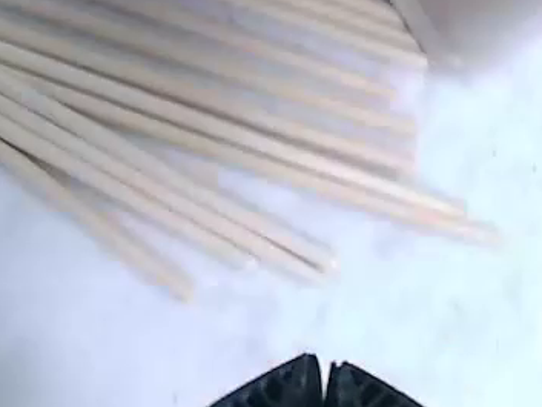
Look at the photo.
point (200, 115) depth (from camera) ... 0.210 m.
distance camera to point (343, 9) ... 0.212 m.
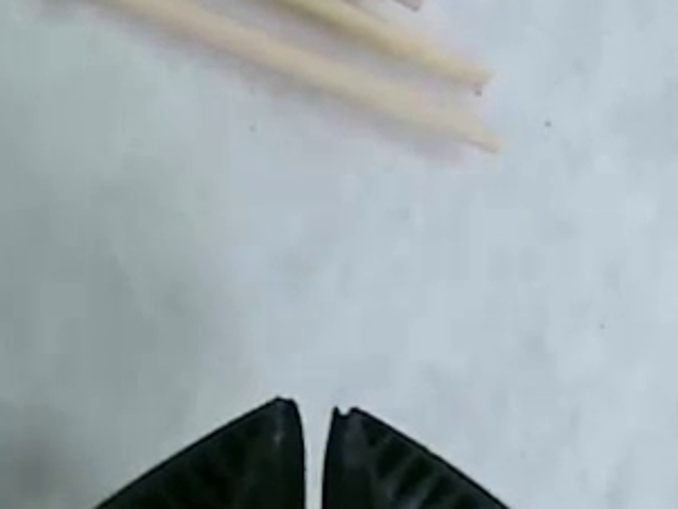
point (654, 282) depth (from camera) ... 0.191 m.
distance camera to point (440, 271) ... 0.175 m.
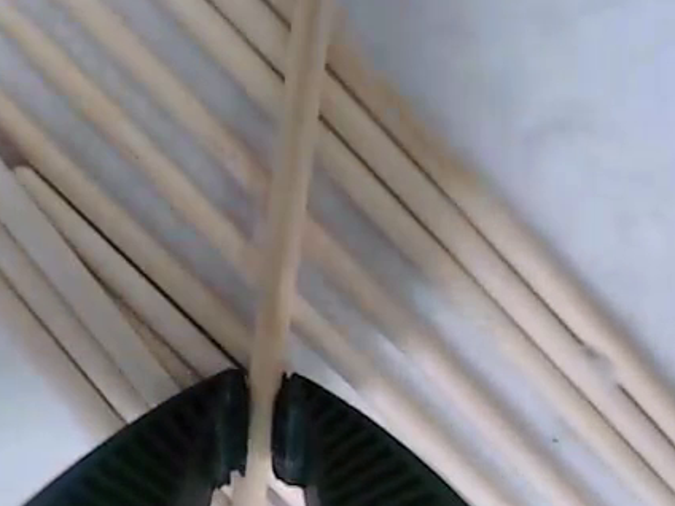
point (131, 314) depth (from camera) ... 0.125 m.
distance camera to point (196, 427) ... 0.108 m.
